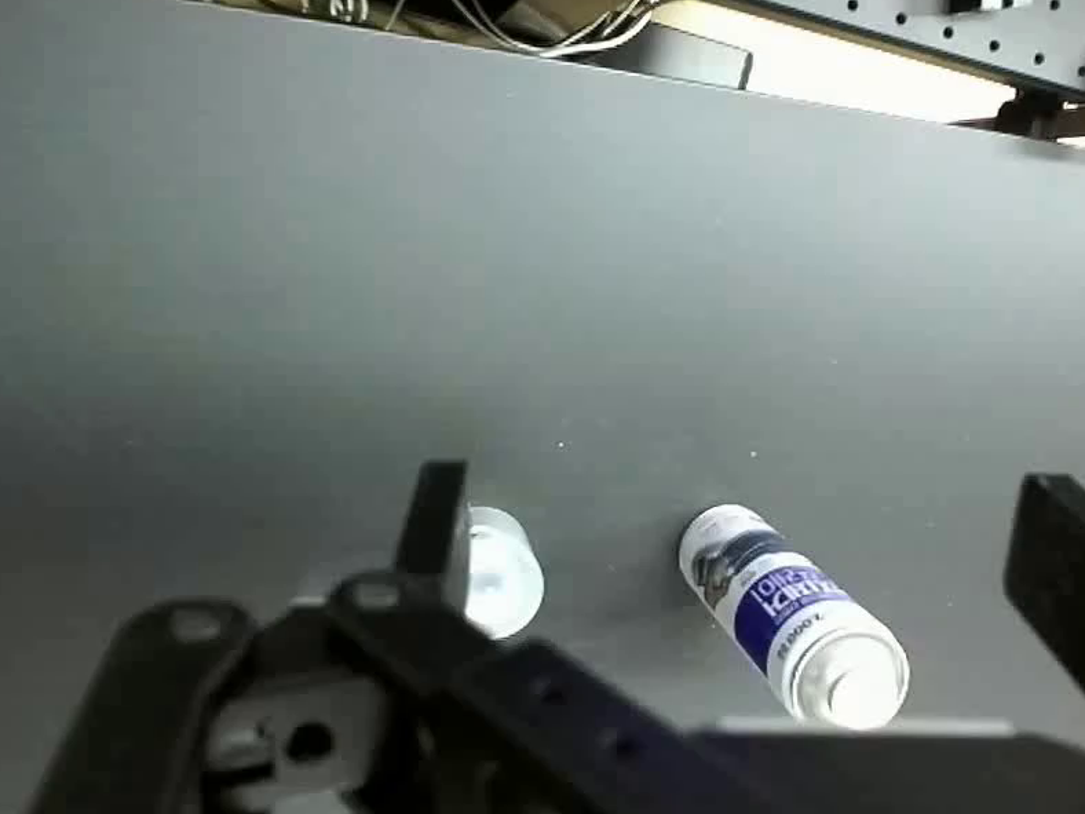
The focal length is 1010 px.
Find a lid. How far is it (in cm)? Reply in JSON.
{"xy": [503, 576], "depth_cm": 54.0}
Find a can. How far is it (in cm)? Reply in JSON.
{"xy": [791, 621], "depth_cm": 48.9}
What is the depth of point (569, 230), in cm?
56.7
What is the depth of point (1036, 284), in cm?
63.5
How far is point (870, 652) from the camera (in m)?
0.46
